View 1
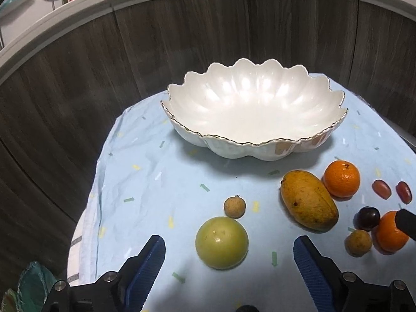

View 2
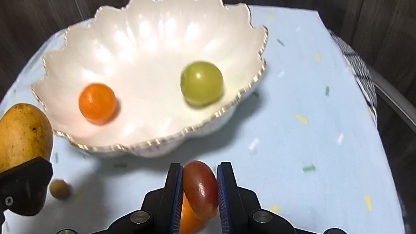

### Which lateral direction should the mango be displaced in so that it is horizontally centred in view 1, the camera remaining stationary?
left

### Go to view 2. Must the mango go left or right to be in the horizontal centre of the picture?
right

